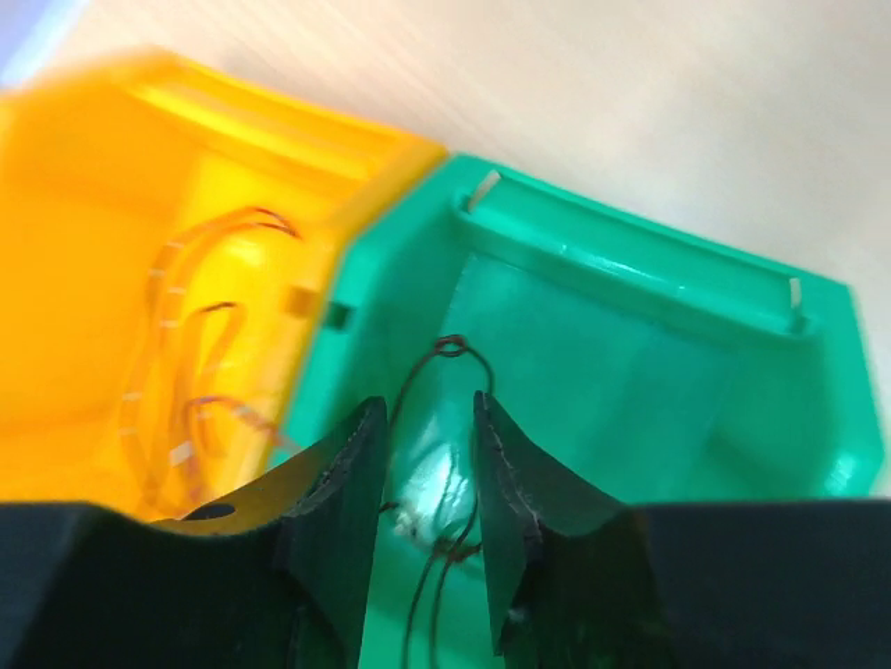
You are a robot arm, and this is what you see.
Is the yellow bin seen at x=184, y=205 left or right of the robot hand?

left

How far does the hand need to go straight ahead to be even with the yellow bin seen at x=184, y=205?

roughly 102 mm

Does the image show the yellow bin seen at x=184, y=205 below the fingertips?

no

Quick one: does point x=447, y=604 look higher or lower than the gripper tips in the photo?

lower

